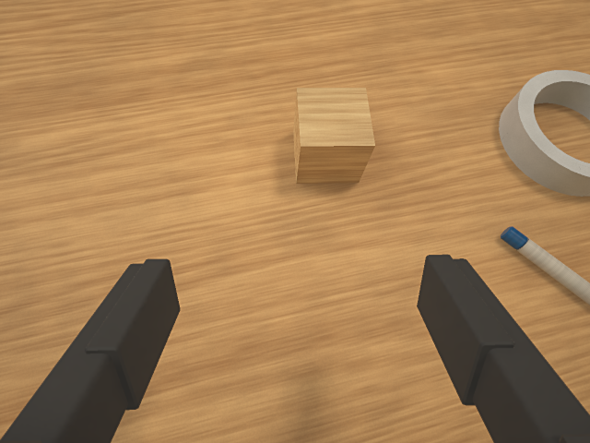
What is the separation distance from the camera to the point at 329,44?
0.998ft

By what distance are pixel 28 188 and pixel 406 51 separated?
314 millimetres

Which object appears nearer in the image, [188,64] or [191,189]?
[191,189]

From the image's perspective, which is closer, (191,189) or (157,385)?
(157,385)

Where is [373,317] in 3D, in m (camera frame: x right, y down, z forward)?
(0.049, 0.059, 0.215)

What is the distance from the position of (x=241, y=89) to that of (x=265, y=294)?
165 mm

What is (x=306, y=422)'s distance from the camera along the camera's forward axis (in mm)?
191

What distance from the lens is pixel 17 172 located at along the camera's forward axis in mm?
240

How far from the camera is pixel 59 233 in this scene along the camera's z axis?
0.23 m

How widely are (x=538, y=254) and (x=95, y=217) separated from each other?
291mm

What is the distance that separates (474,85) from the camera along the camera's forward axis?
0.967ft

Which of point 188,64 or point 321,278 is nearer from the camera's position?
point 321,278

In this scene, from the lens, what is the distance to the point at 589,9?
0.34 meters

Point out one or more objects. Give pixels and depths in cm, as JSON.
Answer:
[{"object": "block", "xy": [332, 135], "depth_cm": 21.1}]

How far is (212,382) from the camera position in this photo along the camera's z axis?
0.20 meters

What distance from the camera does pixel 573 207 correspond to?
253mm

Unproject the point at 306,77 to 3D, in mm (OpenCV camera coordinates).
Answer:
(10, -118, 288)

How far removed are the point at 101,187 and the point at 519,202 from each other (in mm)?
295
